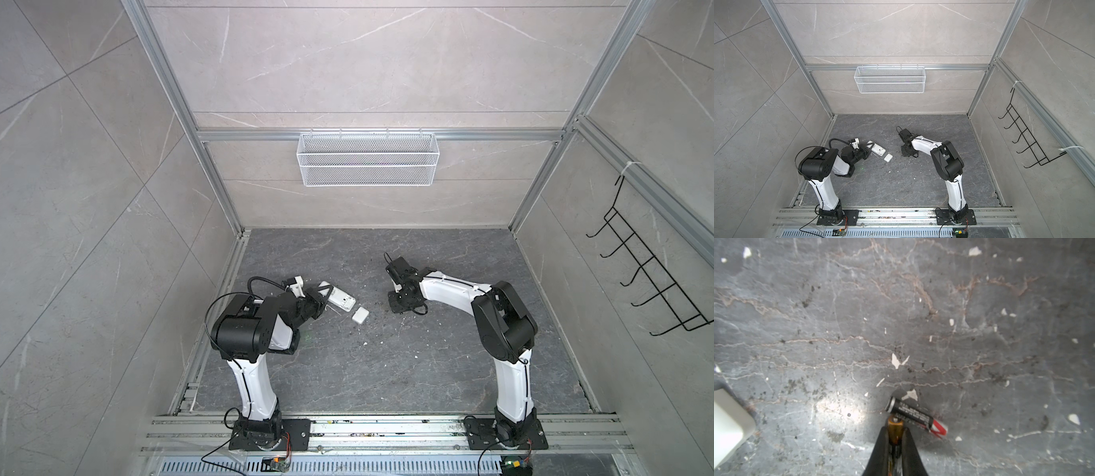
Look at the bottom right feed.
In the gripper's frame, what is the left/right and up/down move toward the battery at x=895, y=425?

Right by 0 mm and up by 11 mm

